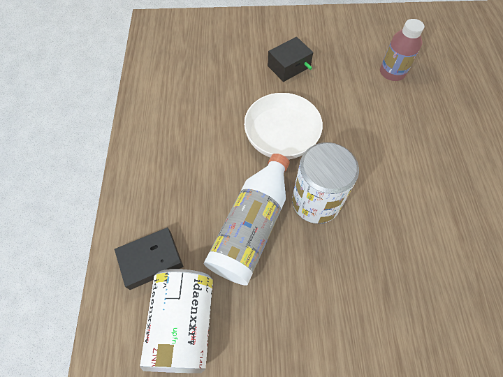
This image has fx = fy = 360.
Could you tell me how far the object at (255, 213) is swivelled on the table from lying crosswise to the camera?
66 degrees.
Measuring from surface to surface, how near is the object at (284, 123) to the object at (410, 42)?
6.5 inches.
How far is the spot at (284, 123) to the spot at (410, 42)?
9.5 inches.
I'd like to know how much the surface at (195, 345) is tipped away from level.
47 degrees.
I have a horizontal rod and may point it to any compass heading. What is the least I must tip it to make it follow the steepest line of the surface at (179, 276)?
2 degrees.
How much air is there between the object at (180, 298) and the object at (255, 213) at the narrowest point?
0.5 inches.
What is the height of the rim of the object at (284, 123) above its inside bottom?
1.0 inches.
